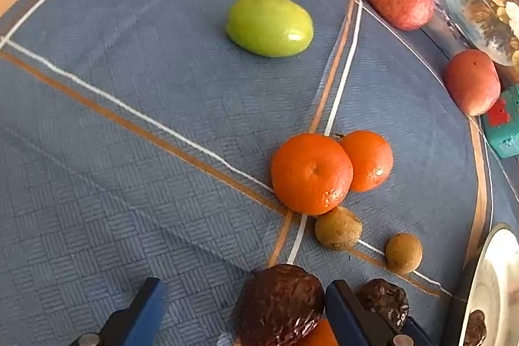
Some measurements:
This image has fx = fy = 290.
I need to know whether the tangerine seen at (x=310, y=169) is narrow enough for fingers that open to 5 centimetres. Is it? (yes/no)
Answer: yes
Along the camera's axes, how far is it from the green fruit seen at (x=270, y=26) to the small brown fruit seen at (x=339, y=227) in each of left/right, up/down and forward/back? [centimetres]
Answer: right 3.2, down 11.0, back 0.1
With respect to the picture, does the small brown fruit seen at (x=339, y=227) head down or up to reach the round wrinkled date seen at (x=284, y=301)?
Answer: down
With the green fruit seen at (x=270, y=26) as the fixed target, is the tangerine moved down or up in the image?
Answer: up
